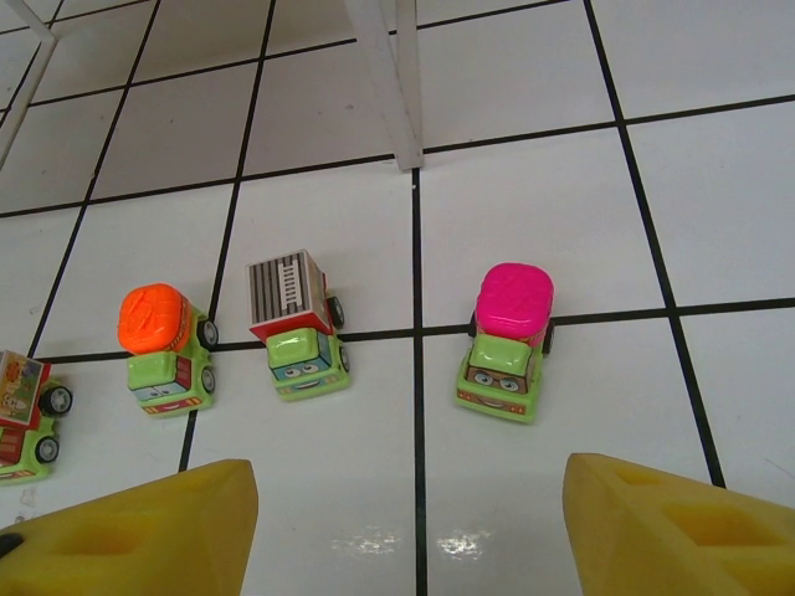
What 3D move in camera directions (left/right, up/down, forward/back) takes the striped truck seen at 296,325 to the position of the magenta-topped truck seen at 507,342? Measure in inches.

Right by 3.0 inches, down by 0.2 inches and back by 0.8 inches.

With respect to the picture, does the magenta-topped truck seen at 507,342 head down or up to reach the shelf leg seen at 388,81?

Up.

